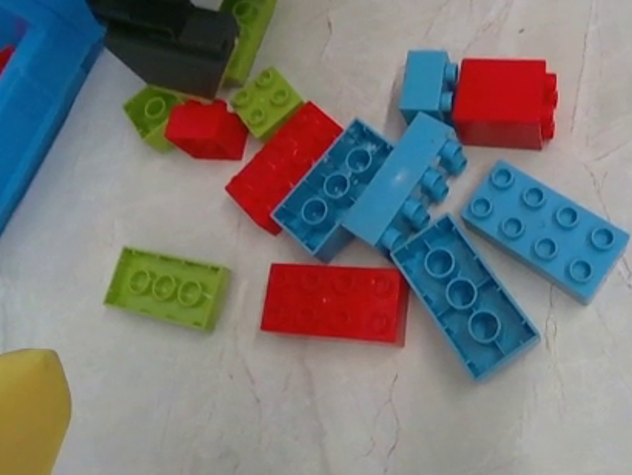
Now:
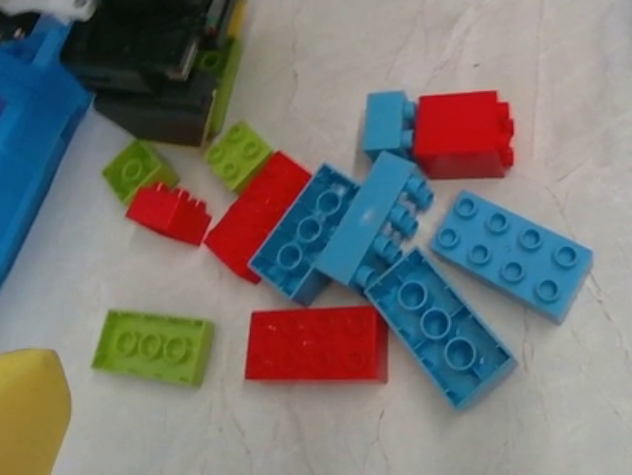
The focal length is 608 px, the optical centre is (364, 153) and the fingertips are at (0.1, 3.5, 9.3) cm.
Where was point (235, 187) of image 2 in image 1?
[261, 134]
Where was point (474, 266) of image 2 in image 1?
[505, 239]
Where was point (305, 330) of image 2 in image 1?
[326, 287]
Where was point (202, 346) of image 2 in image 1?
[218, 292]
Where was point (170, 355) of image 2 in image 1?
[184, 298]
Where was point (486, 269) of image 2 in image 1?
[518, 243]
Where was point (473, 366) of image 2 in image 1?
[496, 340]
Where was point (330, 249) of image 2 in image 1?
[358, 207]
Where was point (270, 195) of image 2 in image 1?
[298, 146]
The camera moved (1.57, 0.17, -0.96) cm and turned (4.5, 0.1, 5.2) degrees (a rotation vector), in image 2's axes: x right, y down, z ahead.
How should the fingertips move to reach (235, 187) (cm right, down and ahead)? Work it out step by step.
In image 1: (261, 134)
Lens distortion: small
Corrected for the turn = (261, 134) rotated by (-4.5, -0.1, -5.2) degrees = (261, 191)
Disparity in x = 261 - 235 = 26 px
Pixels from centre = 261 - 364 = -103 px
Depth = (focal length × move right - pixels from centre × move ahead) / disparity = (608 × 1.57 - (-103) × (-0.96)) / 26 = (954.56 - 98.88) / 26 = 855.68 / 26 = 32.9 cm
Right of the camera = (x - centre x) × depth / focal length = (235 - 364) × 32.9 / 608 = -7.0 cm
Down from the camera = (y - centre y) × depth / focal length = (187 - 153) × 32.9 / 608 = 1.8 cm
Offset = (right, down, depth) - fingertips = (-7.0, 1.8, 32.9) - (0.1, 3.5, 9.3) = (-7.1, -1.7, 23.6) cm
Between the fingers? no
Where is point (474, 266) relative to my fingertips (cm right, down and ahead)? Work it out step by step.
In image 1: (505, 239)
Lens distortion: small
Corrected for the turn = (505, 239) rotated by (-4.5, -0.1, -5.2) degrees = (515, 275)
Disparity in x = 515 - 474 = 41 px
Pixels from centre = 515 - 364 = 151 px
Depth = (focal length × move right - pixels from centre × move ahead) / disparity = (608 × 1.57 - 151 × (-0.96)) / 41 = (954.56 - (-144.96)) / 41 = 1099.52 / 41 = 26.8 cm
Right of the camera = (x - centre x) × depth / focal length = (474 - 364) × 26.8 / 608 = 4.8 cm
Down from the camera = (y - centre y) × depth / focal length = (266 - 153) × 26.8 / 608 = 5.0 cm
Offset = (right, down, depth) - fingertips = (4.8, 5.0, 26.8) - (0.1, 3.5, 9.3) = (4.7, 1.5, 17.5) cm
Between the fingers? no
